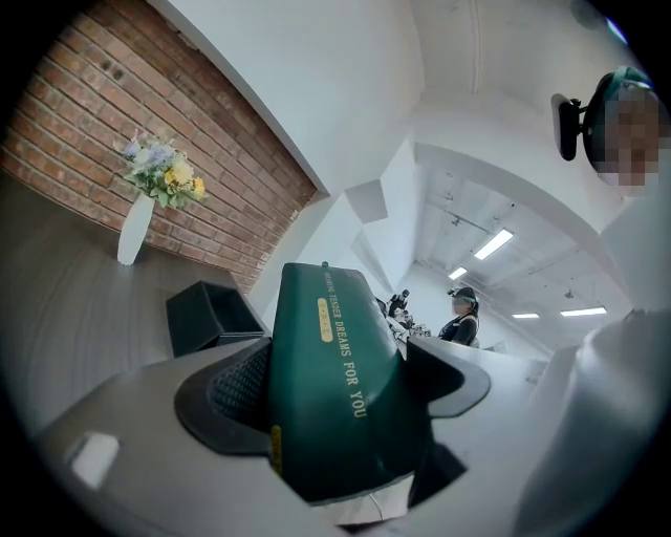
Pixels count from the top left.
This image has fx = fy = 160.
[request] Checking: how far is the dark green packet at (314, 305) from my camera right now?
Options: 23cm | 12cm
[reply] 12cm
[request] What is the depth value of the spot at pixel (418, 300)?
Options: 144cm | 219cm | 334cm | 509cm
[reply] 509cm
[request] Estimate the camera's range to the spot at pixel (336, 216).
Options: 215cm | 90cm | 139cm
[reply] 90cm
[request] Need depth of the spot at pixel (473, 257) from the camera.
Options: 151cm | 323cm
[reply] 323cm
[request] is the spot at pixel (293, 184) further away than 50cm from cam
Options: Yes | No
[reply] Yes
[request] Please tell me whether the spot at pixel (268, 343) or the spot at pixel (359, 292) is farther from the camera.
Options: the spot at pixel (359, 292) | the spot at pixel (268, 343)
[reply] the spot at pixel (359, 292)
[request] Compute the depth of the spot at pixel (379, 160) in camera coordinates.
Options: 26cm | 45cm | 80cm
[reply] 80cm
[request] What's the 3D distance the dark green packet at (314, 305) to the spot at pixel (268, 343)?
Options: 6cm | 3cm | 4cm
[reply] 4cm
